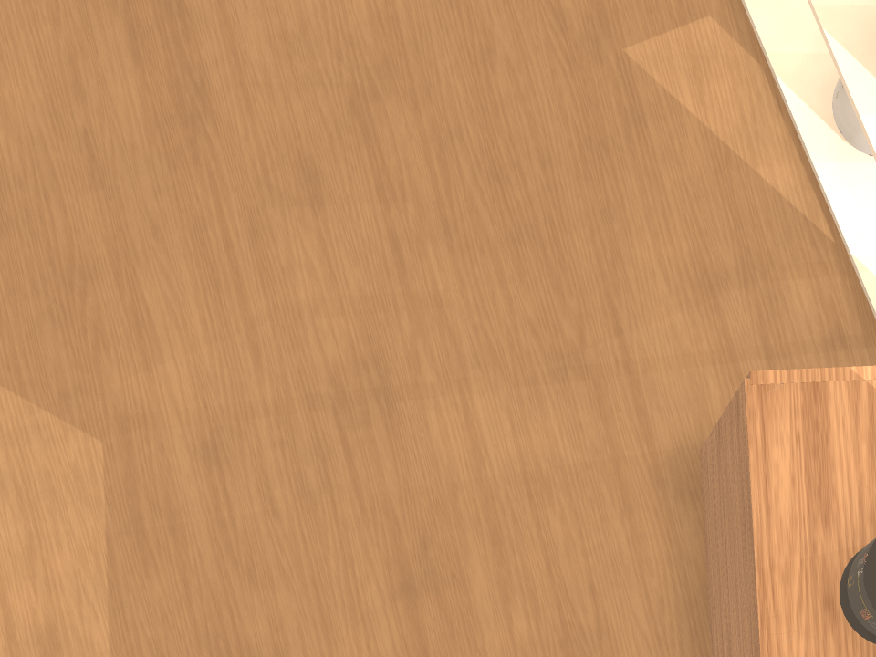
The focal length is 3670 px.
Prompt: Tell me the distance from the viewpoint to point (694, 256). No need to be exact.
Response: About 2.4 m.

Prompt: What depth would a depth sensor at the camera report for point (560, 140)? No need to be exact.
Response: About 2.4 m.

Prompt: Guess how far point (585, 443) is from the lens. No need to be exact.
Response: About 2.4 m.

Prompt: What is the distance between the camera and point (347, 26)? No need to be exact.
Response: About 2.4 m.

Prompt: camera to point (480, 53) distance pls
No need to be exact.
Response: About 2.4 m.

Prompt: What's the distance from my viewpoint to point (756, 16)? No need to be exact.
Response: About 2.4 m.

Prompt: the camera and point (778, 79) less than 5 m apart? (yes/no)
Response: Yes.

